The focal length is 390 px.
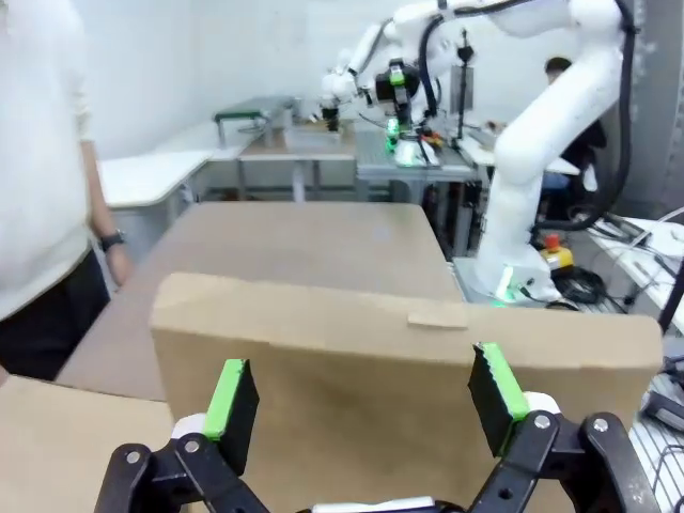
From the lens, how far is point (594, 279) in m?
0.86

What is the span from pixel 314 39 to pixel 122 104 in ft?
5.29

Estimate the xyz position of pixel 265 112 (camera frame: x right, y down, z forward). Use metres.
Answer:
(-0.385, -0.755, 1.839)

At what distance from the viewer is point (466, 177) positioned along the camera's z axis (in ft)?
5.72

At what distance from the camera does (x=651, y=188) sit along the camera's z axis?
2.19 m

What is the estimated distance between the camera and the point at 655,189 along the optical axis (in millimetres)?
2146

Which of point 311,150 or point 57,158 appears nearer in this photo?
point 57,158

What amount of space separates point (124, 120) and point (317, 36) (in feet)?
5.45

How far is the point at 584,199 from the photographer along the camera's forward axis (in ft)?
6.52

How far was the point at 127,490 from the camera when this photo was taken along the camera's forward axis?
0.234ft

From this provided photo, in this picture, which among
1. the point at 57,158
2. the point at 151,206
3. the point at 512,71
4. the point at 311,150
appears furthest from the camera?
the point at 512,71

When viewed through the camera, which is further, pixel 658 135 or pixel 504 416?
pixel 658 135

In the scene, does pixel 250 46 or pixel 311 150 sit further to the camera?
pixel 250 46

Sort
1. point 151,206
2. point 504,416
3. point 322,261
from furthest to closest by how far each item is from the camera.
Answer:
point 151,206 > point 322,261 > point 504,416

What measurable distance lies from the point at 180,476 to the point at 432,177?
1792mm

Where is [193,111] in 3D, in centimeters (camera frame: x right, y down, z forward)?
(-132.1, -134.5, 312.2)

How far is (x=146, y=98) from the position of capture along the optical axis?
7.847 ft

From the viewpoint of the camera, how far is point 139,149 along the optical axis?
7.919ft

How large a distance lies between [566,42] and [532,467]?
3678 millimetres

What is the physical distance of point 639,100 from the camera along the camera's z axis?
7.031 ft

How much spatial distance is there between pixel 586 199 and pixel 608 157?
952 millimetres

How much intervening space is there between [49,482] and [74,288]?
0.47m

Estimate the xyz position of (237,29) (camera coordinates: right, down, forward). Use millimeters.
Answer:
(-883, -1977, 2806)
